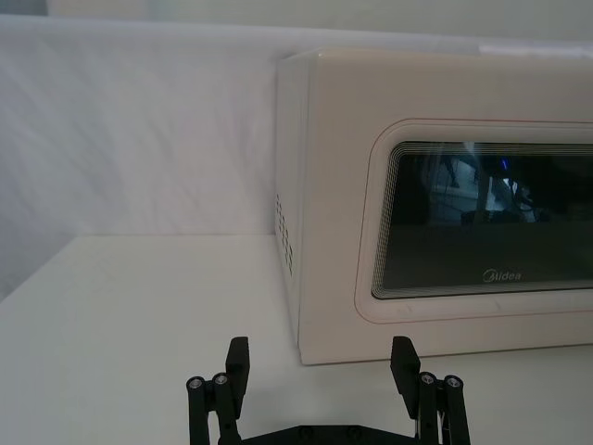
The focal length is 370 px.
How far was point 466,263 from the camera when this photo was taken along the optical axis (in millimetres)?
287

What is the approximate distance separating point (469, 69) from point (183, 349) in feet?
0.995

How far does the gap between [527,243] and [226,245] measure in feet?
1.210

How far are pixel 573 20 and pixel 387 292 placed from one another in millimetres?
636

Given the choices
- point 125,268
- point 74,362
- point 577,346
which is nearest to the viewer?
point 74,362

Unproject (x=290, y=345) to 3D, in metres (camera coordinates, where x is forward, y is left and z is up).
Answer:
(0.328, 0.008, -0.110)

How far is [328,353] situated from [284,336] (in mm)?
58

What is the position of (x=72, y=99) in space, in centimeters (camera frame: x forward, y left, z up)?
(46.1, 28.8, 15.6)

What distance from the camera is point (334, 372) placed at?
29.8 centimetres

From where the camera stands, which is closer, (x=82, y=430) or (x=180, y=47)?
(x=82, y=430)

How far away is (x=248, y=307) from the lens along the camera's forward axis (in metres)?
0.381

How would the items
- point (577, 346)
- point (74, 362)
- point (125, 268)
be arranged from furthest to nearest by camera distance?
1. point (125, 268)
2. point (577, 346)
3. point (74, 362)

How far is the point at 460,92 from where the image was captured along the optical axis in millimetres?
222

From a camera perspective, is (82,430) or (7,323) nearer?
(82,430)

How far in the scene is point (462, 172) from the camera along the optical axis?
253 mm

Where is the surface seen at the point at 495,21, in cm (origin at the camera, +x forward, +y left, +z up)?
(59.5, -32.0, 32.9)

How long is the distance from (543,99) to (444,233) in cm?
10.7

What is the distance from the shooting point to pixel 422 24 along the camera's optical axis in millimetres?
570

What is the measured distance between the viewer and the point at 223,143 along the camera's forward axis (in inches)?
19.82

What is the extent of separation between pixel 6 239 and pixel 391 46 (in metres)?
0.602

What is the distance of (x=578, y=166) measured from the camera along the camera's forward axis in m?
0.263

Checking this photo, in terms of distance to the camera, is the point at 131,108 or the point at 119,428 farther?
the point at 131,108

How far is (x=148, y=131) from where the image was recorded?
1.596ft
